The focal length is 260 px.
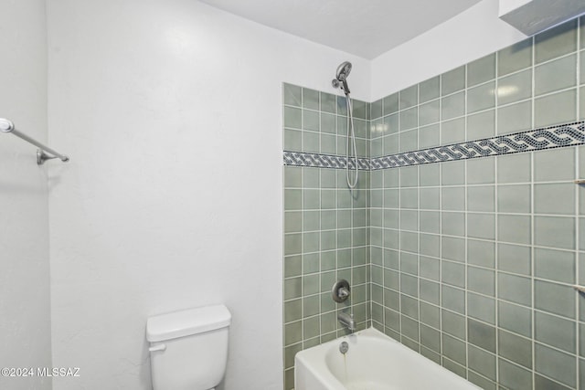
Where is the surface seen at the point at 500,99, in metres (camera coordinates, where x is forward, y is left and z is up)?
(1.30, -1.02, 0.47)

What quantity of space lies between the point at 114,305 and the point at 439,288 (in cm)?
174

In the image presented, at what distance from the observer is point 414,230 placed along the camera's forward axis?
1.72 m

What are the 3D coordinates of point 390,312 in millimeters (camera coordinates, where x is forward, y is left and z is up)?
(1883, -699, -839)

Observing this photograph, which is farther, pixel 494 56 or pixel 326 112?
pixel 326 112

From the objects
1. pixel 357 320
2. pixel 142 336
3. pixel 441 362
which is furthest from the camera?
pixel 357 320

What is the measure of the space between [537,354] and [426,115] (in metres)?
1.32

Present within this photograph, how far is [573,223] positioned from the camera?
108cm

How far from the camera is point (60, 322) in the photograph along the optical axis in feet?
3.77

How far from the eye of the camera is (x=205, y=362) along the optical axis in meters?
1.27

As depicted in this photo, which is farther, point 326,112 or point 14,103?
point 326,112

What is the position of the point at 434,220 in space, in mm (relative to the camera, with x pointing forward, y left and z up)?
(1599, -858, -155)

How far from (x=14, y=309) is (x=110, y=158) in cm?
67

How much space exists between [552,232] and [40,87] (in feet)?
7.21

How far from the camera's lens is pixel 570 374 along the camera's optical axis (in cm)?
109

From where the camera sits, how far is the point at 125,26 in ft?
4.13

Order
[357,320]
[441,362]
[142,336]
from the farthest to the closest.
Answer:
[357,320] → [441,362] → [142,336]

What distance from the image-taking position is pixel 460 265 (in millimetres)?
1472

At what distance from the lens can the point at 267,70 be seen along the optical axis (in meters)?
1.62

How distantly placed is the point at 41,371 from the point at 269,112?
1564 millimetres

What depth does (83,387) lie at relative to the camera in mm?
1188

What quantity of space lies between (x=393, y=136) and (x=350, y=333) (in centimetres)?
144

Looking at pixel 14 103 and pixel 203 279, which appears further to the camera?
pixel 203 279
